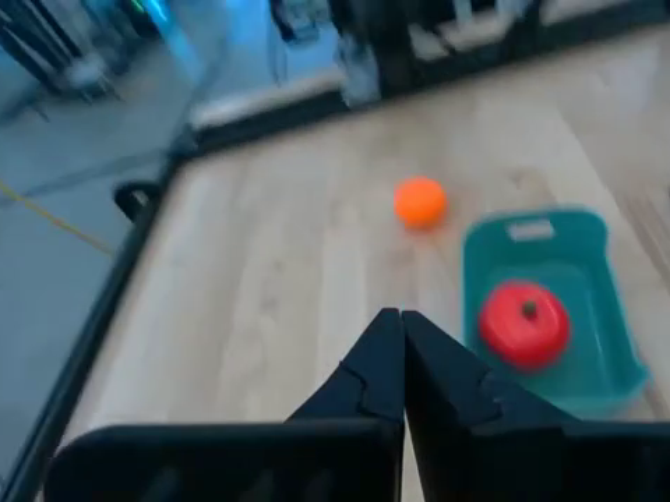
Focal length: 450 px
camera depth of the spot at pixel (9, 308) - 2.05 meters
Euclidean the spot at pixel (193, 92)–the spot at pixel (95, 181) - 0.86 meters
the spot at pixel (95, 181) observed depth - 2.61 meters
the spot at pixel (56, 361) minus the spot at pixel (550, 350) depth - 1.44 meters
